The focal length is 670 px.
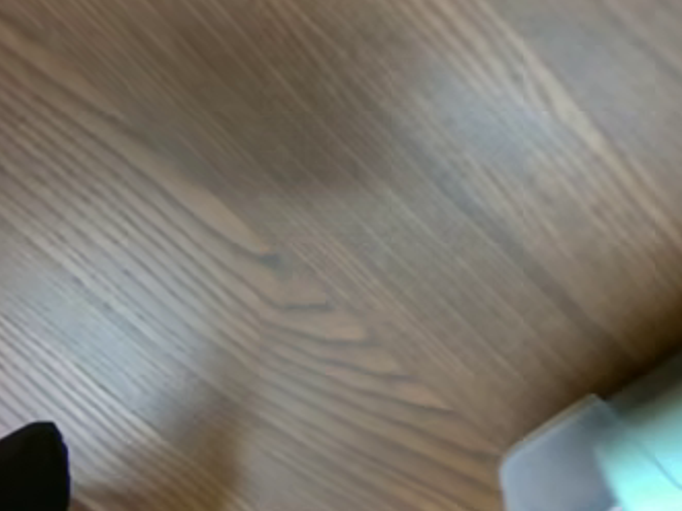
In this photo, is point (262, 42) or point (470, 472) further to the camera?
point (470, 472)

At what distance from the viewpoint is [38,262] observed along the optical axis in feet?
1.15

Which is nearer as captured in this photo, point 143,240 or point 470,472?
point 143,240

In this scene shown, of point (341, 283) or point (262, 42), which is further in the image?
point (341, 283)

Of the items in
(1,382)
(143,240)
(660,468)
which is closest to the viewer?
(660,468)

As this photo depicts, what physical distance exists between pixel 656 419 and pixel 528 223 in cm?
11.5

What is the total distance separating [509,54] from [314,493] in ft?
0.87

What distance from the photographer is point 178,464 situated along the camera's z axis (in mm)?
386

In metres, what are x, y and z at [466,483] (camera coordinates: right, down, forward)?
(0.074, 0.132, 0.390)

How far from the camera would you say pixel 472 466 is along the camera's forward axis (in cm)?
38.6

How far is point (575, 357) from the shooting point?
36.4 centimetres

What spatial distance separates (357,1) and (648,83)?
0.490 ft

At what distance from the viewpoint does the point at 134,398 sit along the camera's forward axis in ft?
1.23

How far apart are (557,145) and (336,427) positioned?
19.4 cm

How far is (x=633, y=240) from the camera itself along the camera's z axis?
343 mm

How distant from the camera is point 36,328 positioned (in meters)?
0.36

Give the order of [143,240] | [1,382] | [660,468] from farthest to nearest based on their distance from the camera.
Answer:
[1,382] → [143,240] → [660,468]

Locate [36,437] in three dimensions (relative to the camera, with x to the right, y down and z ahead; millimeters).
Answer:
(-40, 24, 93)

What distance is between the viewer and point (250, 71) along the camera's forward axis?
319mm

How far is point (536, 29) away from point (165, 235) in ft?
0.69

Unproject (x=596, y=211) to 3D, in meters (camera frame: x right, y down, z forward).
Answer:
(0.133, -0.023, 0.338)

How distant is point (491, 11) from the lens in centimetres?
30.9

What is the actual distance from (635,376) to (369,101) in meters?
0.21
